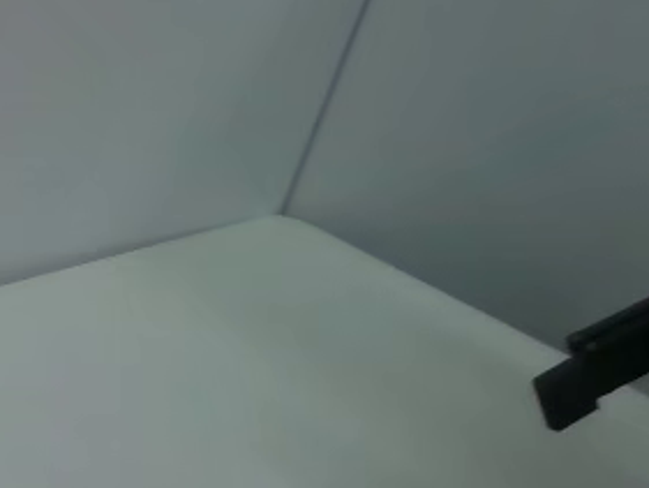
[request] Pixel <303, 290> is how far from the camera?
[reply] 796 mm
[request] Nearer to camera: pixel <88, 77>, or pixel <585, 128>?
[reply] pixel <88, 77>
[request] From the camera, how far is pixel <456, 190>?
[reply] 899 mm
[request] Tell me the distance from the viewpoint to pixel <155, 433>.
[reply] 578 mm
